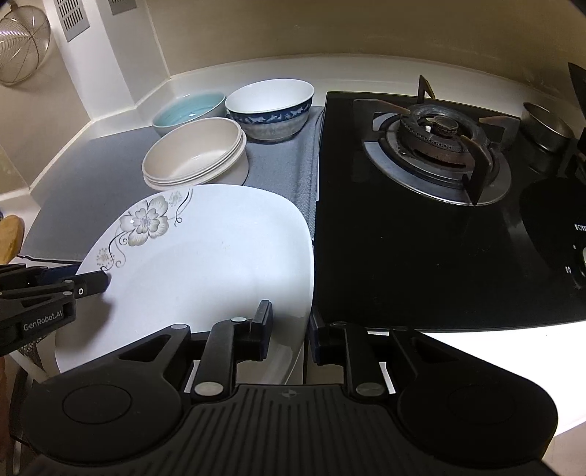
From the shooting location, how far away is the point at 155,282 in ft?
0.633

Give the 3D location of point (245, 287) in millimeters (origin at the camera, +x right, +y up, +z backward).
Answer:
(-28, -30, -177)

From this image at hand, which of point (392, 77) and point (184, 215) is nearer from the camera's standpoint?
point (184, 215)

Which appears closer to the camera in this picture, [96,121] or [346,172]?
[346,172]

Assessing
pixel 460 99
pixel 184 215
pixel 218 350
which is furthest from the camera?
pixel 460 99

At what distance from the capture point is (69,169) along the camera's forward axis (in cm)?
40.5

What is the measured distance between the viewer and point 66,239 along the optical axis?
30.1 centimetres

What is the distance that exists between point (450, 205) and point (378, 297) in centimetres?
13.5

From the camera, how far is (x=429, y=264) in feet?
0.699

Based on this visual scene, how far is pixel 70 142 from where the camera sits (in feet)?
1.361

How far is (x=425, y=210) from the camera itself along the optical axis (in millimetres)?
248

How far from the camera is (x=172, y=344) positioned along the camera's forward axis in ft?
0.242

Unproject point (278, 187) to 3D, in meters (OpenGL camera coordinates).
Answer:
(-0.011, 0.059, -0.288)

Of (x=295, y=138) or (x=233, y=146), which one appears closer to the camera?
(x=233, y=146)

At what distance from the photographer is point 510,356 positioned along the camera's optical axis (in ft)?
0.503

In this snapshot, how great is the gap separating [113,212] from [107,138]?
0.846ft

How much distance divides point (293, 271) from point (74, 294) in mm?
152

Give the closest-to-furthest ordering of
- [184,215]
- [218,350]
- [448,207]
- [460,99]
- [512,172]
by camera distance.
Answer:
[218,350] → [184,215] → [448,207] → [512,172] → [460,99]

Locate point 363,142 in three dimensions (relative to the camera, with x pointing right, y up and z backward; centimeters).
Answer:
(9.4, 12.7, -32.4)

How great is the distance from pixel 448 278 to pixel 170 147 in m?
0.344

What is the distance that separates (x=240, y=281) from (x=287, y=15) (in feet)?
1.687

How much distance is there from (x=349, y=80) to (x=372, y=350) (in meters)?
0.552

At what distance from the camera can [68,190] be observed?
36.9 centimetres
